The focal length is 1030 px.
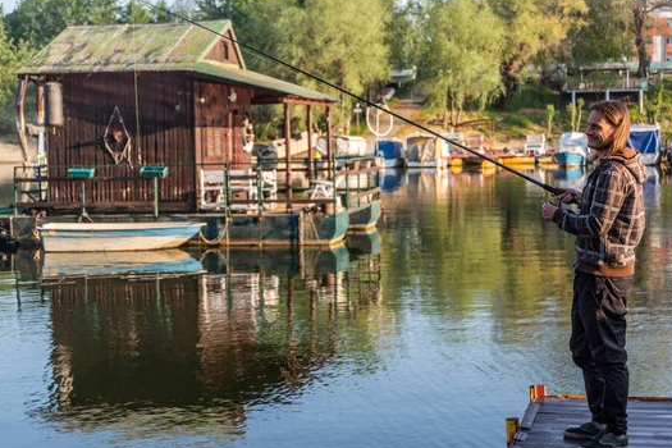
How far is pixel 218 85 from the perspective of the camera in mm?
25567

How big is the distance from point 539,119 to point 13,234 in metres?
52.9

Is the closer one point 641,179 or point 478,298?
point 641,179

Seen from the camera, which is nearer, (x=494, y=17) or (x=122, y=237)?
(x=122, y=237)

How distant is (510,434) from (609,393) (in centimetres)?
84

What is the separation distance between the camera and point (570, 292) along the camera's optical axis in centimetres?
1686

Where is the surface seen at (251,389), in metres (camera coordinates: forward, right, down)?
(11.26, -0.92, 1.81)

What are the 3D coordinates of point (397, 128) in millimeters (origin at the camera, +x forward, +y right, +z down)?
(70844, 4223, -6554)

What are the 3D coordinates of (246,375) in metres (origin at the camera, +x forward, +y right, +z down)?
(11.85, -1.03, 1.74)

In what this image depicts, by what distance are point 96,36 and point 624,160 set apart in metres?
21.2

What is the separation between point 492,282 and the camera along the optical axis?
18.2 metres

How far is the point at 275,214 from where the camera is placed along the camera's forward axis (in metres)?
23.2

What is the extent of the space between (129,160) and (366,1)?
145ft

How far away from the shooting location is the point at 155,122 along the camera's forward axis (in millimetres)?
24665

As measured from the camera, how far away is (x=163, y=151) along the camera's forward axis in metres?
24.7

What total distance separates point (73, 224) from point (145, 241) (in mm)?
1608

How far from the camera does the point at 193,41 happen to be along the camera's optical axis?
25.0 m

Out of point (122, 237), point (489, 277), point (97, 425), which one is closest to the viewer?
point (97, 425)

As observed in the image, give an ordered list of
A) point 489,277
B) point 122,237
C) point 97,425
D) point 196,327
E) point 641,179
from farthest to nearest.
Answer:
point 122,237
point 489,277
point 196,327
point 97,425
point 641,179

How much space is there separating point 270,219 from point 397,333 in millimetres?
9455

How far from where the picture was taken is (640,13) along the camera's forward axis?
76.3m

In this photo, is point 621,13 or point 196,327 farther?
point 621,13

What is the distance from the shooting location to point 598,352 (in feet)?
22.3
